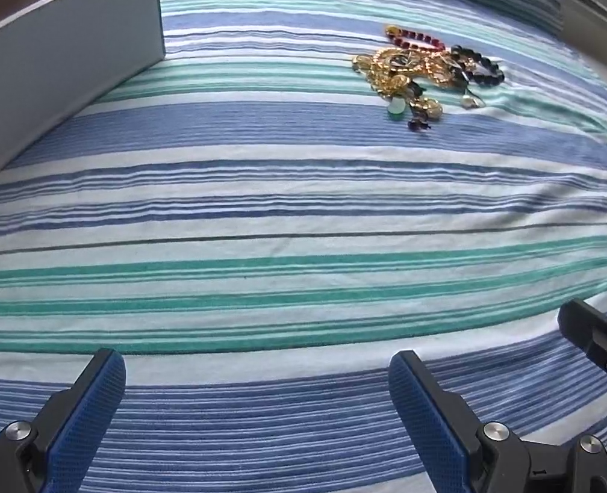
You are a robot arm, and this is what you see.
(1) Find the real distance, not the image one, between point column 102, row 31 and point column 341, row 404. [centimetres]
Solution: Close to 28.5 cm.
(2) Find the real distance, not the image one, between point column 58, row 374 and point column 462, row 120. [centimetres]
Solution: Close to 33.0 cm.
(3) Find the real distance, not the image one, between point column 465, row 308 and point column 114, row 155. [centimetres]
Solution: Close to 22.6 cm.
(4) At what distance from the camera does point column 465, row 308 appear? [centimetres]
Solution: I'd say 18.2 cm.
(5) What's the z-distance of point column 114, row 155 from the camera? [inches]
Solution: It's roughly 8.3 in from the lens.
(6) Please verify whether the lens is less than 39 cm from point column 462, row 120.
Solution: Yep
